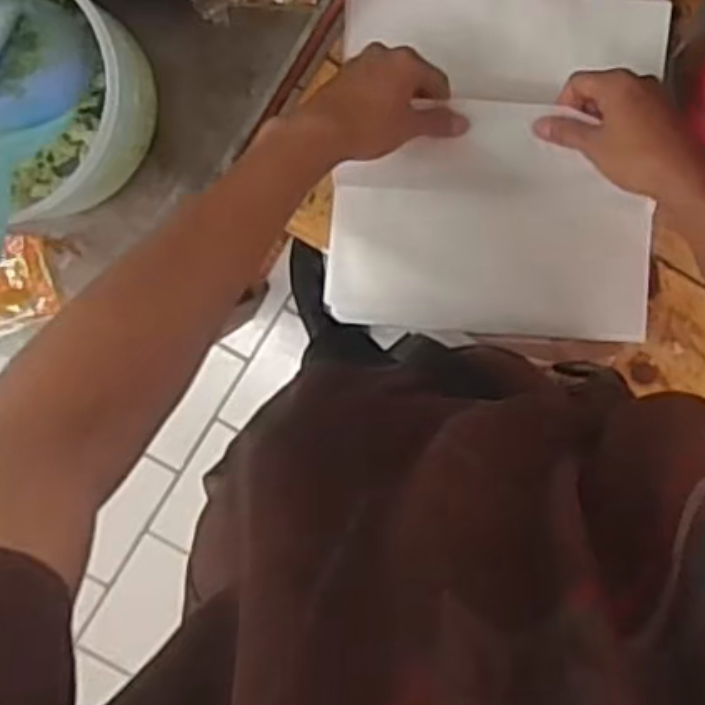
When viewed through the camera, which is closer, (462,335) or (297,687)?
(297,687)

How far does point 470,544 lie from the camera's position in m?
0.358

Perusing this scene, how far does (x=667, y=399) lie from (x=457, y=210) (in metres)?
0.281

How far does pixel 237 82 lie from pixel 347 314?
198 mm

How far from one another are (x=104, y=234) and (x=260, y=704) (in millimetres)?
487

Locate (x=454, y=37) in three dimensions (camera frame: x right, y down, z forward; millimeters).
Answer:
(78, -245, 696)

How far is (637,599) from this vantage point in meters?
0.344

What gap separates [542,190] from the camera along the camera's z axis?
71.1cm

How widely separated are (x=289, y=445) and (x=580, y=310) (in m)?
0.322

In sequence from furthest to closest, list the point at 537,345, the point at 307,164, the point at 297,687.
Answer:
the point at 537,345, the point at 307,164, the point at 297,687

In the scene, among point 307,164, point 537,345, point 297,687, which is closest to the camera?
point 297,687

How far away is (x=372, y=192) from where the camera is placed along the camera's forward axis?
724 millimetres

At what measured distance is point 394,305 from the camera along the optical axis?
75.1cm

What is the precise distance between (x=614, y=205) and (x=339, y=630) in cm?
48.4

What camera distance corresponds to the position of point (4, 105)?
1.986 ft

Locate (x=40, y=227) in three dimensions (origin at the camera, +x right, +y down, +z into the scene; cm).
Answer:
(-21.7, -9.3, 69.3)

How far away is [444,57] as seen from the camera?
692 millimetres

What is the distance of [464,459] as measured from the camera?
0.426 metres

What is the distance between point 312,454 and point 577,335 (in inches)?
13.14

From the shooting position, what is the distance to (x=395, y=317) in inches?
29.64

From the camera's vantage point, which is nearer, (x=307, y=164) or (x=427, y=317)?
(x=307, y=164)

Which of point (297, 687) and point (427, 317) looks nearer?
point (297, 687)

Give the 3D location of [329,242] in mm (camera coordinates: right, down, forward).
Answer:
(-16, -89, 737)
